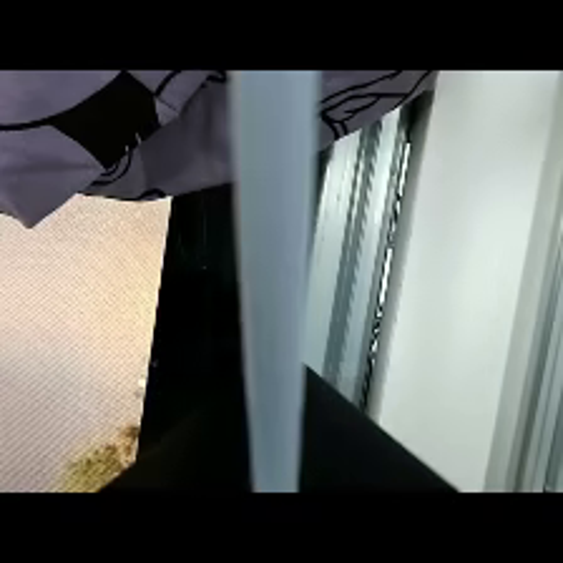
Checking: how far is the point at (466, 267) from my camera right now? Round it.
Approximately 28 centimeters.
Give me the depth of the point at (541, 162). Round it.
I'd estimate 28 centimeters.
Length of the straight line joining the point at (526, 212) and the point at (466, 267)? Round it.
It comes to 4 centimeters.
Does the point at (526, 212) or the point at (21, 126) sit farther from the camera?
It would be the point at (526, 212).
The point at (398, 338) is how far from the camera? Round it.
Approximately 28 centimeters.
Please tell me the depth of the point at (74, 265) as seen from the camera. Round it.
Roughly 26 centimeters.
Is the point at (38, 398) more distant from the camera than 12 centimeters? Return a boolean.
True
